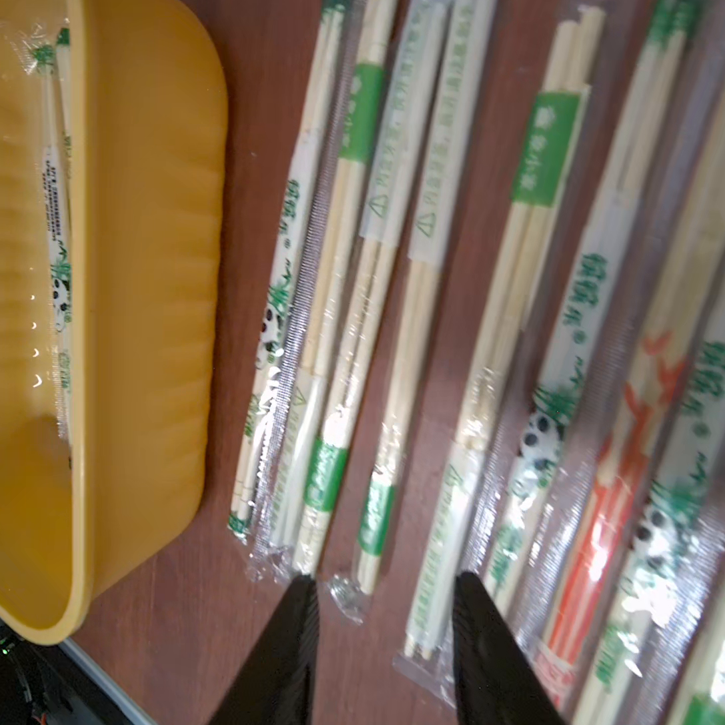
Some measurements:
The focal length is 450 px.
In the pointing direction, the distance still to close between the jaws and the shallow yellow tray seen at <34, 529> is 0.10 metres.
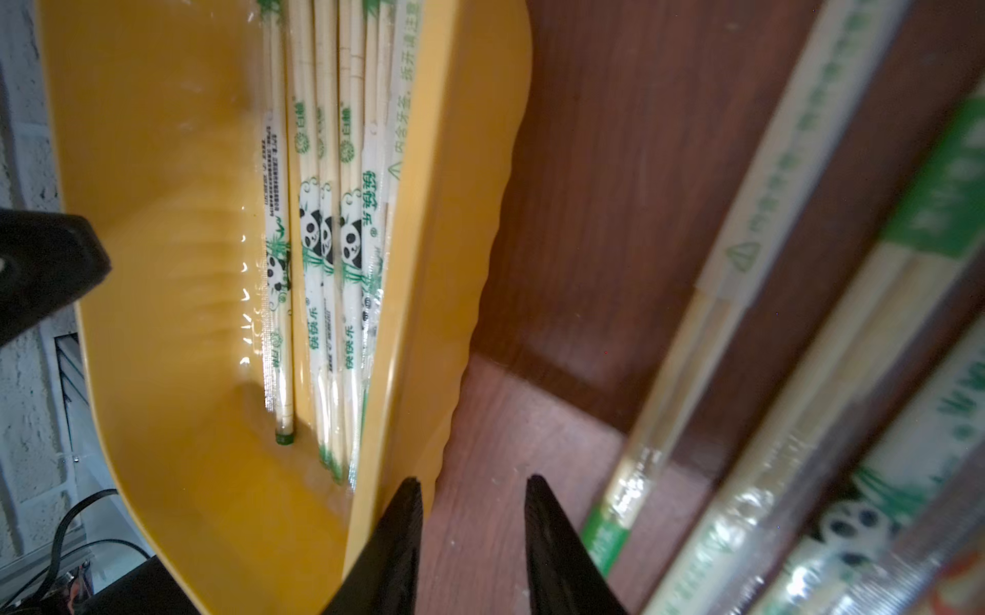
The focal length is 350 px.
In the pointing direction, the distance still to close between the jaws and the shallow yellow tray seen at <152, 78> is 0.10 metres.
